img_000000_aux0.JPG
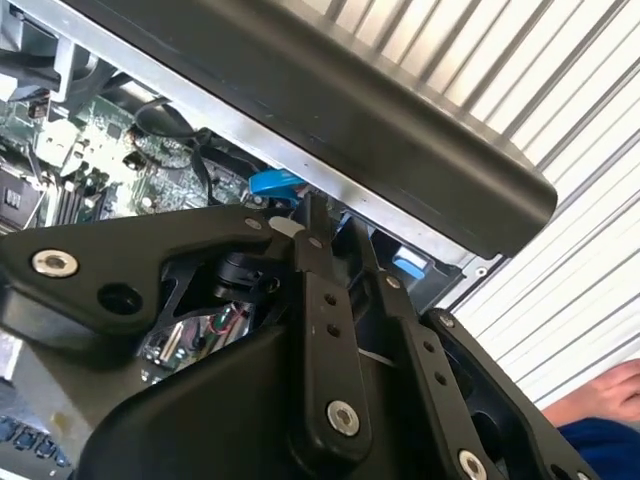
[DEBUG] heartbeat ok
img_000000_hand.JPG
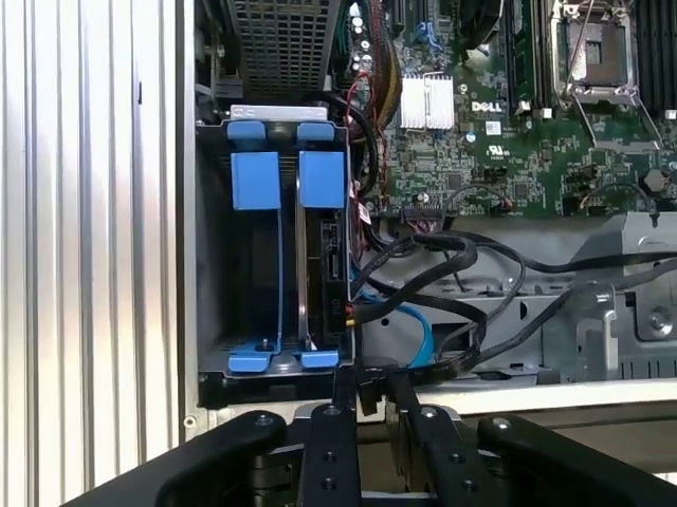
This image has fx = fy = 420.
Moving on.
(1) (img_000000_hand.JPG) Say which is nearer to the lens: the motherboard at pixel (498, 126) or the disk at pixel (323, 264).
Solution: The disk
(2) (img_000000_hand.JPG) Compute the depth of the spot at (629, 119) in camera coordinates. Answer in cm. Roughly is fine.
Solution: 37 cm
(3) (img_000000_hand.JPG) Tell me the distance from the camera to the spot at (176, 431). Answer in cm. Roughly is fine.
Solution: 32 cm
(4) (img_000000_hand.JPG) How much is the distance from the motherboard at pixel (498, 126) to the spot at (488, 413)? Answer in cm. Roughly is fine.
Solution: 25 cm
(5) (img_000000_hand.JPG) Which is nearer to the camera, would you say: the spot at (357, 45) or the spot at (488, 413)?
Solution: The spot at (488, 413)
